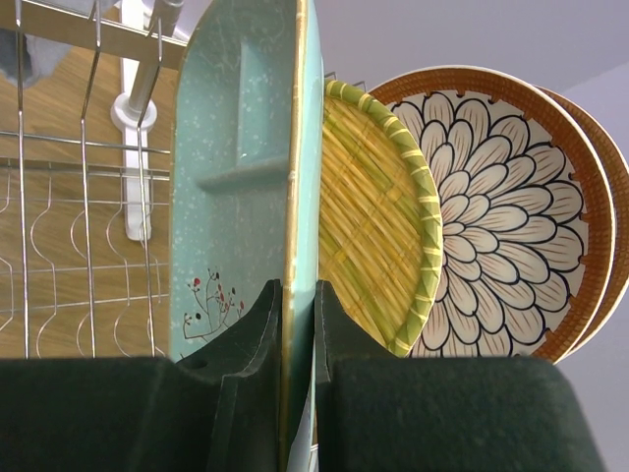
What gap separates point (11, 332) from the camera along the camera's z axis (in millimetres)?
431

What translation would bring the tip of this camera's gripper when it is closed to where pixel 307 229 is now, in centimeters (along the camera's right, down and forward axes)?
(0.3, -2.2, -2.5)

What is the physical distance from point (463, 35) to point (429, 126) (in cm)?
37.7

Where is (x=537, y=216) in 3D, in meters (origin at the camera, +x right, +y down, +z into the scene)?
(0.126, -0.012, 0.219)

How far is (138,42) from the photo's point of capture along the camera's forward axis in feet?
0.723

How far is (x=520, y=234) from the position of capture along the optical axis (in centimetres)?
22.6

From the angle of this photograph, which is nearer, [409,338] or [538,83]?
[409,338]

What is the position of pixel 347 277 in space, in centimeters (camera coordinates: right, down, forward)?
(1.6, 2.0, 19.9)

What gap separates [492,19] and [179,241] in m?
0.523

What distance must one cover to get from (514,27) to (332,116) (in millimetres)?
465

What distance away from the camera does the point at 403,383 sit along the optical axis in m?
0.033

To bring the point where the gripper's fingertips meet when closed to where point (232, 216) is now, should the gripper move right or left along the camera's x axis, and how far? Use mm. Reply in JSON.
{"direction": "left", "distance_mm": 37}

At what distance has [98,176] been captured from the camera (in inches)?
20.59

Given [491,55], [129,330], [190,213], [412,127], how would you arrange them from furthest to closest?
[491,55], [129,330], [412,127], [190,213]

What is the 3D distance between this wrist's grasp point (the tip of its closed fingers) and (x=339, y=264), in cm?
5.7

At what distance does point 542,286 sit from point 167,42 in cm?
25.3

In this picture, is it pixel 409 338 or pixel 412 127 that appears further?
pixel 412 127

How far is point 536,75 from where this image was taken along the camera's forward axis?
0.576 meters

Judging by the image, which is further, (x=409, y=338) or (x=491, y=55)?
(x=491, y=55)

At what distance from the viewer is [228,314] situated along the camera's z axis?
0.656 feet

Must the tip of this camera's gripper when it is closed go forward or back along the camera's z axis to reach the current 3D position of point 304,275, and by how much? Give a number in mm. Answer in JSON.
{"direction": "back", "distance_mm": 29}

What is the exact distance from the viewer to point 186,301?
0.212 meters

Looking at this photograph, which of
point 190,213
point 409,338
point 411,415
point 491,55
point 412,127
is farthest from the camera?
point 491,55

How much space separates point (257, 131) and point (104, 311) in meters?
0.424

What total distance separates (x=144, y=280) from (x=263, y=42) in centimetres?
44.3

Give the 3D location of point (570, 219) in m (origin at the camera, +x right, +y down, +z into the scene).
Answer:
(0.132, -0.010, 0.199)

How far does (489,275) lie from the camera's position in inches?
9.34
